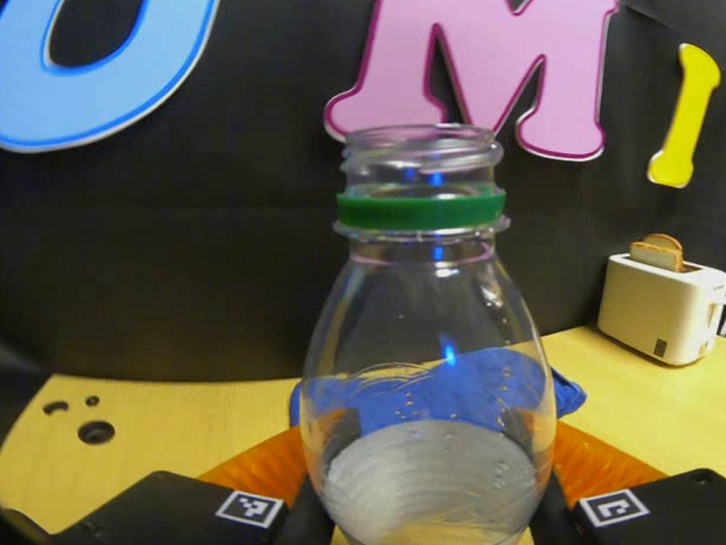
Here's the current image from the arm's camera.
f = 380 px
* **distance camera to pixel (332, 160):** 321 mm.
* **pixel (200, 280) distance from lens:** 346 mm.
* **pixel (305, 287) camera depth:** 373 mm.
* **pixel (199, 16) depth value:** 228 mm.
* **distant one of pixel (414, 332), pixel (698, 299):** Pixel (698, 299).
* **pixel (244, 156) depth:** 302 mm.
